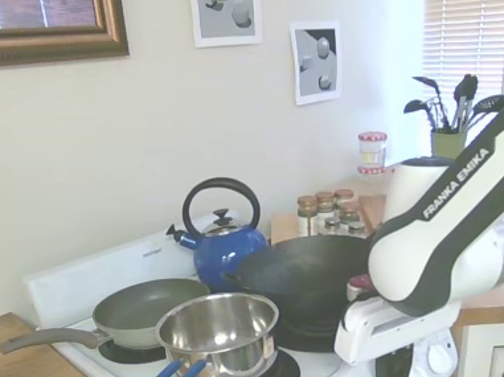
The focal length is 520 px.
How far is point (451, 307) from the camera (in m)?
0.72
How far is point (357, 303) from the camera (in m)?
0.63
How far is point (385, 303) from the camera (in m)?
0.65
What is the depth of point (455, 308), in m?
0.72
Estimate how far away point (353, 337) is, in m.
0.64
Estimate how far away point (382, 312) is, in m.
0.64
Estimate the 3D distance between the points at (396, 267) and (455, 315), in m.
0.28
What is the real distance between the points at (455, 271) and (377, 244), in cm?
8.0
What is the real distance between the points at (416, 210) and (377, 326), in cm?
21.1
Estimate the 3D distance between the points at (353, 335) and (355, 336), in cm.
0.2
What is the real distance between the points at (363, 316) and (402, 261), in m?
0.15
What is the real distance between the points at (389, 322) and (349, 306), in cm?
6.9
